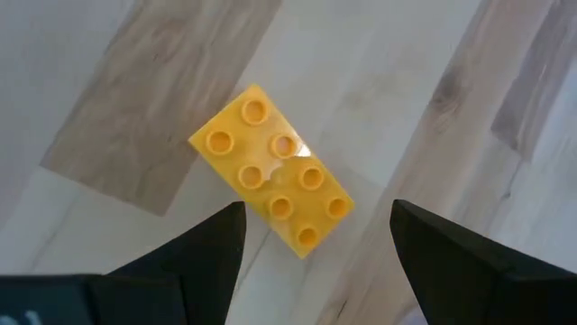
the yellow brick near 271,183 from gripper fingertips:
2cm
